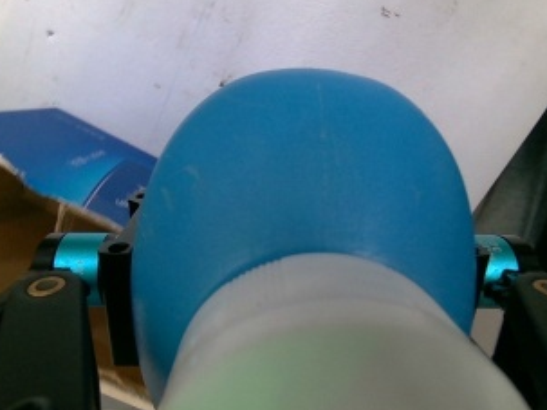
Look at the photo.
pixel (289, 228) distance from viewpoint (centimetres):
8.0
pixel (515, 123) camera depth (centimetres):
36.5
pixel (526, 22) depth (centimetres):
34.3
